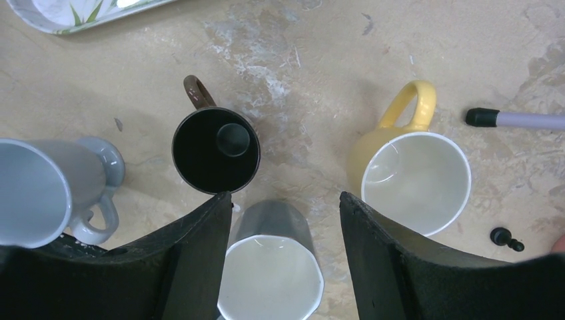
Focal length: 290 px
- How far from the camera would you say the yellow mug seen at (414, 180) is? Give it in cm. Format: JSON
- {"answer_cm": 26.9}
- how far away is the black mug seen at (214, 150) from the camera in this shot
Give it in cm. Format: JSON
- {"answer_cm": 28.8}
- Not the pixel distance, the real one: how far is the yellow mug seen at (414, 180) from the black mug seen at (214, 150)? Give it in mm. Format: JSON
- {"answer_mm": 193}
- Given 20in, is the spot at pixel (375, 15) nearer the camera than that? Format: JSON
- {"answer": true}
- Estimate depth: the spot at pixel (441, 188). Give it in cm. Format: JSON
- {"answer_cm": 22.8}
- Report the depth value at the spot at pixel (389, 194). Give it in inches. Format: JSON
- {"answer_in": 11.4}
